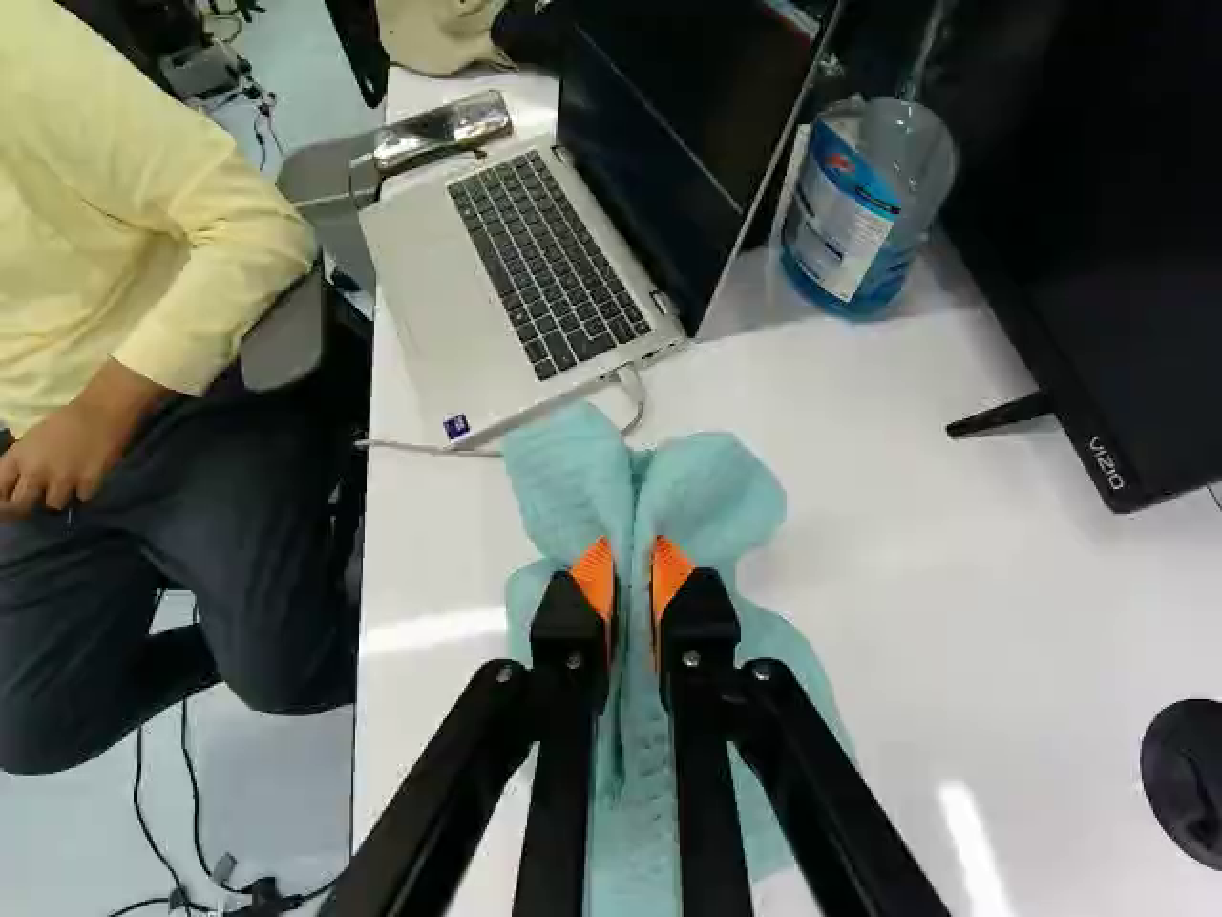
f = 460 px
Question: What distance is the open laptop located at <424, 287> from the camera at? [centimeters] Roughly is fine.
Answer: 42

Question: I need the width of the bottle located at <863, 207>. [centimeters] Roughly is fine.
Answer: 10

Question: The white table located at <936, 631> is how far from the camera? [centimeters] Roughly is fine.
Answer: 29

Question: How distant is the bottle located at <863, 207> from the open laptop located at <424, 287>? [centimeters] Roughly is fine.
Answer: 37

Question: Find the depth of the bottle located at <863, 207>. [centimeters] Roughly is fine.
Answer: 30

